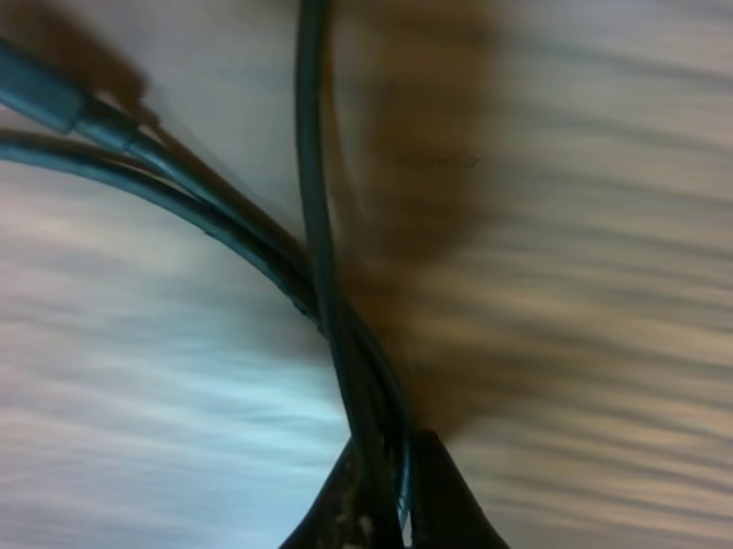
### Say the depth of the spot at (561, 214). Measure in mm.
Approximately 79 mm

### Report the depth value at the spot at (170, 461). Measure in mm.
Approximately 105 mm

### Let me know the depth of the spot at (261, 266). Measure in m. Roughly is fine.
Approximately 0.08 m

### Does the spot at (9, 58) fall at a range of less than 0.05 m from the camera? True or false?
False

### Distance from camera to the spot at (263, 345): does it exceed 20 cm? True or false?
False

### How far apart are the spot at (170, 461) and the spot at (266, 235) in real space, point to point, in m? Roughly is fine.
Approximately 0.06 m

